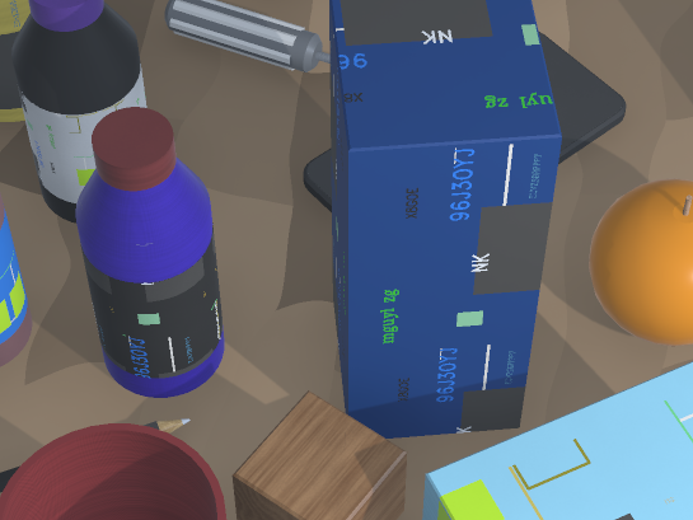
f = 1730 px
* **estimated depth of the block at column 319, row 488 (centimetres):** 64.7
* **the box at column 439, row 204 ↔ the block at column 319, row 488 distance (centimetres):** 12.4
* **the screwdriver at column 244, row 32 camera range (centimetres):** 83.3
